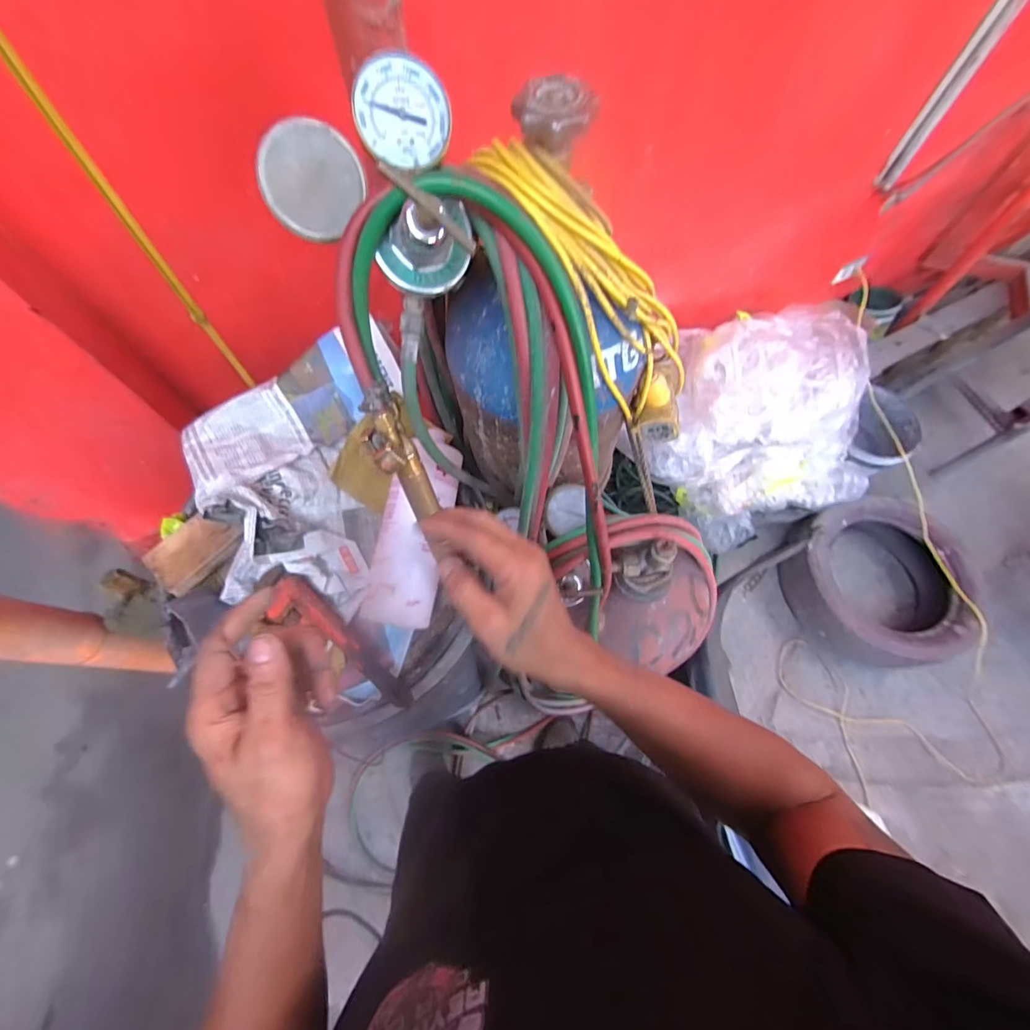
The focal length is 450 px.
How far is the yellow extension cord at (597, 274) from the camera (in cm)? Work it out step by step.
Edges: (492, 142), (678, 430)
True span across the view ≈ 32.6 cm
Span in the image = sqrt((678 - 492)^2 + (430 - 142)^2) = 343 px
Depth = focal length * true span / span in the image = 450 * 32.6 / 343 = 42.8 cm
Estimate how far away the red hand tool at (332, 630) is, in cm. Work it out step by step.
Edges: (268, 604), (411, 698)
True span across the view ≈ 19.8 cm
Span in the image = sqrt((411 - 268)^2 + (698 - 604)^2) = 171 px
Depth = focal length * true span / span in the image = 450 * 19.8 / 171 = 52.1 cm
